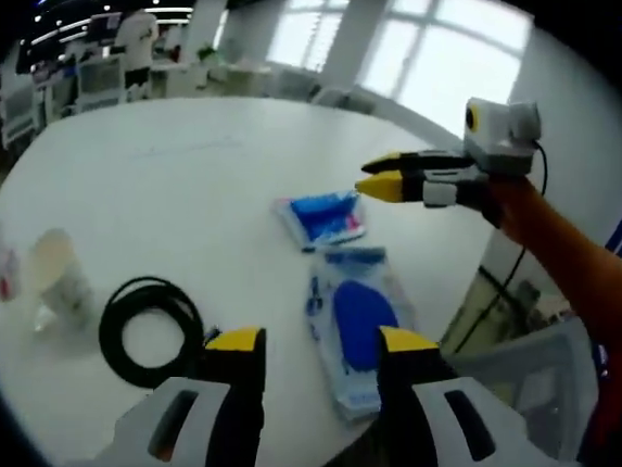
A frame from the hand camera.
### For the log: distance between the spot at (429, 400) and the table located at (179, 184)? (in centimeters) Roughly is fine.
41 centimeters

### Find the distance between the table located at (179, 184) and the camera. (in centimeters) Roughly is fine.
34 centimeters

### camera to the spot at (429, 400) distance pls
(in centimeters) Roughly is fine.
5 centimeters

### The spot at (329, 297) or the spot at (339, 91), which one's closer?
the spot at (329, 297)

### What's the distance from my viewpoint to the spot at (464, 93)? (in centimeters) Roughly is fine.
156 centimeters

